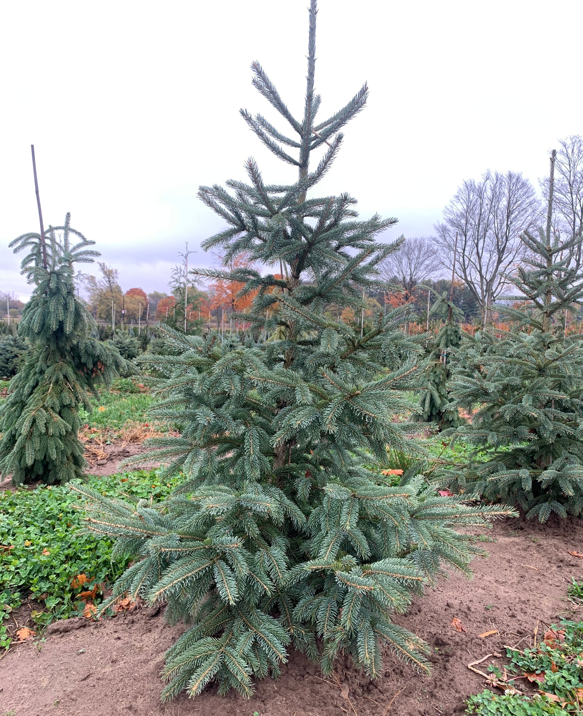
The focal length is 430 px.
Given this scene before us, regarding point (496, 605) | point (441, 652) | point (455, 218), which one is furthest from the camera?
point (455, 218)

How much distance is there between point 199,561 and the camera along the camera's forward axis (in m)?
1.97

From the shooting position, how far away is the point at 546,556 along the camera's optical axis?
148 inches

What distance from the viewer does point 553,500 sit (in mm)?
4250

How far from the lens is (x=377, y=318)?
7.52 feet

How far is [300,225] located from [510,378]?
2911 millimetres

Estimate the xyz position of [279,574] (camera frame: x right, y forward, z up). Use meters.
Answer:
(-0.06, 2.05, -1.03)

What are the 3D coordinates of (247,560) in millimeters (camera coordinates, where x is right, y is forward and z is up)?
(-218, 2139, -1003)

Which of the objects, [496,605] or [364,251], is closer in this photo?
[364,251]

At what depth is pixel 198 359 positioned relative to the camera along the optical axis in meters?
2.34

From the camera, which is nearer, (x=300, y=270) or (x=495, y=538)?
(x=300, y=270)

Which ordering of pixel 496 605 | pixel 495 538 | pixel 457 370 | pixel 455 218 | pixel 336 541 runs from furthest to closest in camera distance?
pixel 455 218, pixel 457 370, pixel 495 538, pixel 496 605, pixel 336 541

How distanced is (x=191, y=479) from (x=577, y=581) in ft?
9.97

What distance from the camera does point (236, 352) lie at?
2307 millimetres

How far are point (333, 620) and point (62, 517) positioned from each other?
2.98 metres

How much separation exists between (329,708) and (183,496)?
1.54m

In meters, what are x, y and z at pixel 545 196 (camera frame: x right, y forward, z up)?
(11.76, 19.92, 7.45)

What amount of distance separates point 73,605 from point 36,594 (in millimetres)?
291

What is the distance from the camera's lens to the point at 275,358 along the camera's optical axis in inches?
107

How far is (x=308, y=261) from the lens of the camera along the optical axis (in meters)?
2.73

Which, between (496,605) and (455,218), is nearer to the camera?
(496,605)

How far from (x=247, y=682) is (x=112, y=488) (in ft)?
11.6

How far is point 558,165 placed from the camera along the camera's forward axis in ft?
71.4
